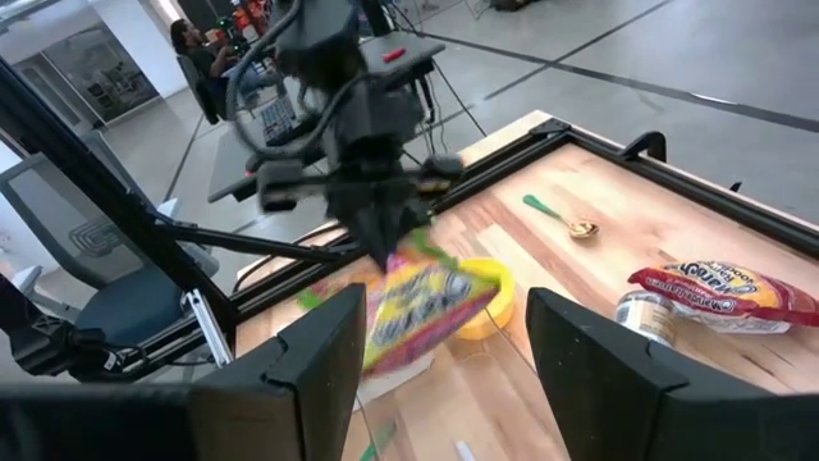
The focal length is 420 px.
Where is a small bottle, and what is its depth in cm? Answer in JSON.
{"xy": [644, 314], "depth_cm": 42.0}
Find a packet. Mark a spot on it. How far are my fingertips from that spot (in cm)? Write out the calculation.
Where the fingertips would meet: pixel (449, 302), depth ≈ 10.9 cm
Packet: pixel (723, 295), depth ≈ 39.4 cm
Ahead = object depth - fingertip depth = 39.4 - 10.9 = 28.5 cm
Right of the fingertips ≈ 29.1 cm
Down from the fingertips ≈ 4.2 cm
Distance = sqrt(ahead^2 + right^2 + down^2) = sqrt(28.5^2 + 29.1^2 + 4.2^2) = 40.9 cm
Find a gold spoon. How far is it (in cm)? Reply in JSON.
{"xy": [584, 229], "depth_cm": 60.4}
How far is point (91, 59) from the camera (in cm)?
509.2
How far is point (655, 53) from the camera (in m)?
2.802
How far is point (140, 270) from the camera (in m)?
1.863
